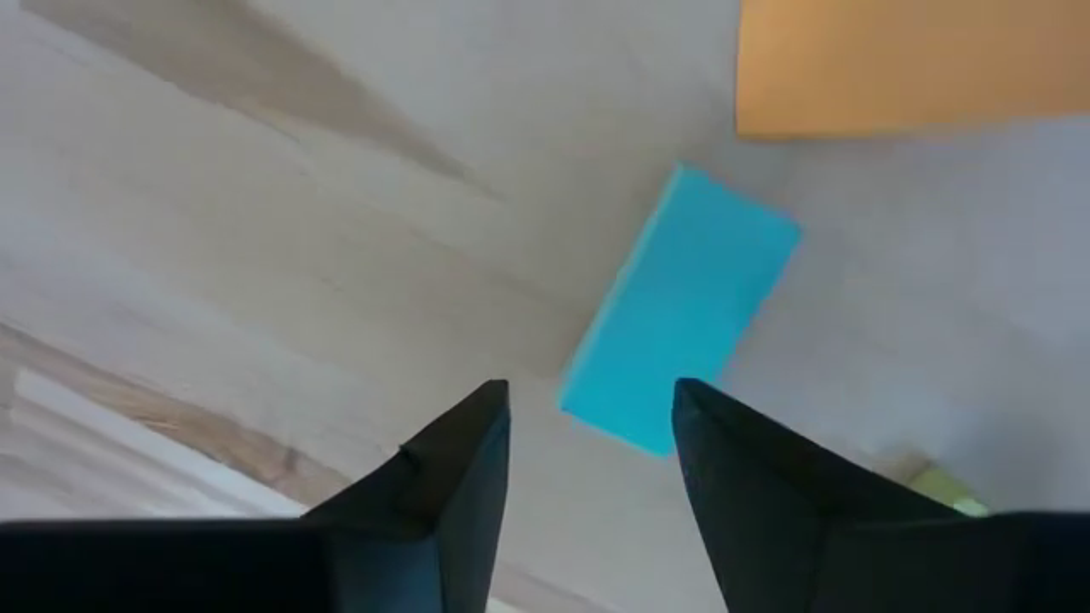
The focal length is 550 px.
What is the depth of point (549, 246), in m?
0.134
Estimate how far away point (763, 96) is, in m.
0.117
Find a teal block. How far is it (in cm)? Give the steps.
Location: (709, 256)
Endpoints: (612, 433), (742, 196)
Size in the image = √((742 - 612)² + (433 - 196)²) = 270 px
Actual size ≈ 5.9 cm
Distance = focal length · actual size / size in the image = 550 · 5.9 / 270 = 12.0 cm
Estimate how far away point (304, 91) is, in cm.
13.1
